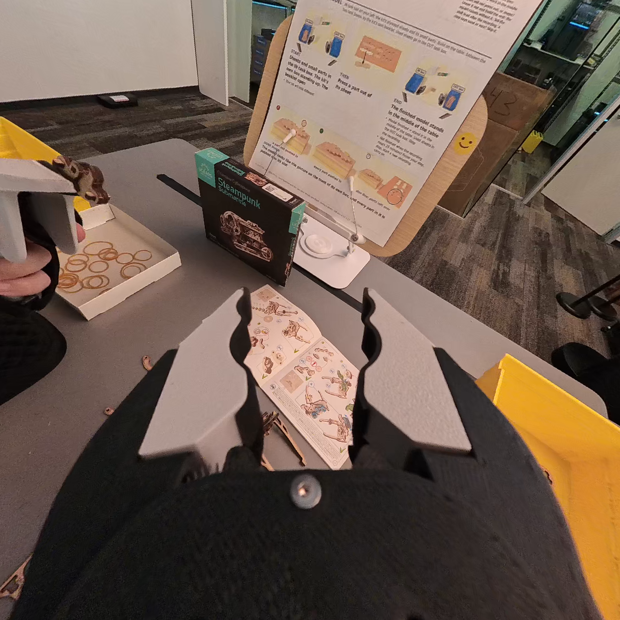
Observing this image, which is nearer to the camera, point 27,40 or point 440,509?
point 440,509

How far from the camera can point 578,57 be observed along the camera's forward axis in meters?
4.04

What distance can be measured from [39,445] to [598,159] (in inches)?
184.87

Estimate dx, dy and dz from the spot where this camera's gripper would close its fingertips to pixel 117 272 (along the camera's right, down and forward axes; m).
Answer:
(-0.326, -0.051, 0.290)

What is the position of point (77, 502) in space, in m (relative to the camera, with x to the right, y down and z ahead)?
(-0.046, 0.039, 0.052)

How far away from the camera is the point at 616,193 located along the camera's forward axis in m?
2.83

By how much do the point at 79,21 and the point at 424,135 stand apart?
3.15 meters

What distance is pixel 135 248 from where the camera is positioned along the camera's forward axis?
0.48 m

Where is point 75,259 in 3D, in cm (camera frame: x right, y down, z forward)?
(-39.5, -8.5, 43.7)

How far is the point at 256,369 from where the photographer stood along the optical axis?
0.38 metres

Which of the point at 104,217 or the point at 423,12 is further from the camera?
the point at 104,217

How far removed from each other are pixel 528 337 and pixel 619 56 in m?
5.48

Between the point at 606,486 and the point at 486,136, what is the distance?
2.54 metres

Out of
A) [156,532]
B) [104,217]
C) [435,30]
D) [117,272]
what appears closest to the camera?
[156,532]

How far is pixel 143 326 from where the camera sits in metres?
0.40

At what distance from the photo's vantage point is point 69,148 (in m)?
1.80

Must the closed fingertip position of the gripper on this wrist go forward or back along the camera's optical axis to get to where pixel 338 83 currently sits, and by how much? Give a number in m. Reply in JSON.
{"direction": "forward", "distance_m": 0.218}

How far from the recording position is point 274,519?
1.83 inches

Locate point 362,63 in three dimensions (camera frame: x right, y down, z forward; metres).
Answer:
(0.070, -0.332, 0.351)

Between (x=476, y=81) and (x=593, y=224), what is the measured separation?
13.850 feet

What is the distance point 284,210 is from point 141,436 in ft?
1.19

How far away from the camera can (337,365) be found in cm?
43.3

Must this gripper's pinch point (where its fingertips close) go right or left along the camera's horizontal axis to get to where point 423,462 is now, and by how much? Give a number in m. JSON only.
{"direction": "right", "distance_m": 0.028}

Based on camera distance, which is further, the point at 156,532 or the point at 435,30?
the point at 435,30

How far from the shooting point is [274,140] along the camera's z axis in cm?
43.8

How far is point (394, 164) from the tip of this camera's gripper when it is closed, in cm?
32.2

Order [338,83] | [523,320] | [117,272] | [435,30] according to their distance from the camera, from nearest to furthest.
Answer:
[435,30] → [338,83] → [117,272] → [523,320]
